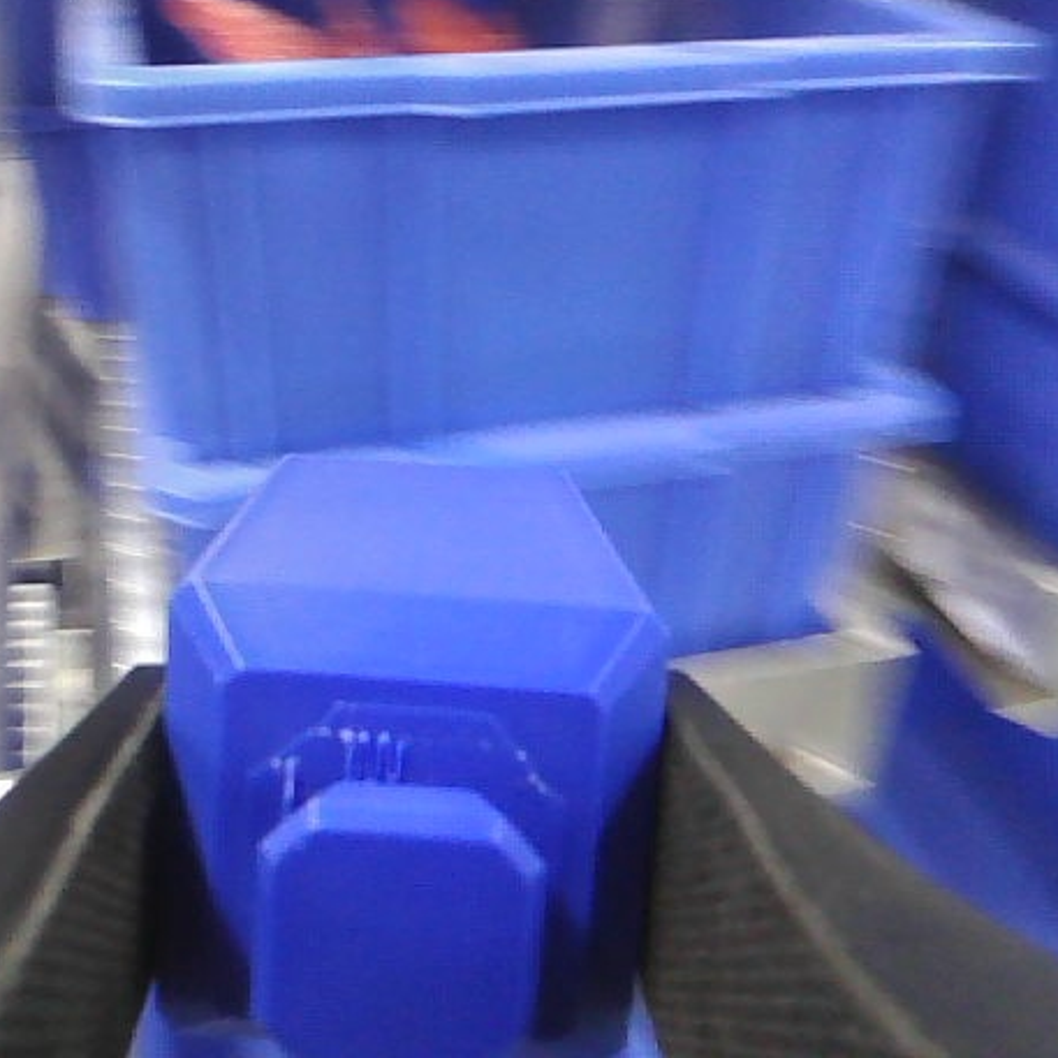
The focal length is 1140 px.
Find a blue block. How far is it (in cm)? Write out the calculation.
Position in the image: (410, 610)
Endpoints: (174, 757), (651, 757)
Size in the image = 651 - 174 = 477 px
Real size ~ 4.2 cm
Distance from the camera = focal length * real size / size in the image = 1140 * 4.2 / 477 = 10.0 cm
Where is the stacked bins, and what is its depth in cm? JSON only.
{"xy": [554, 248], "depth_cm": 44.7}
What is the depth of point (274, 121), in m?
0.392
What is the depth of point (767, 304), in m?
0.486
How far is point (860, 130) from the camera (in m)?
0.454
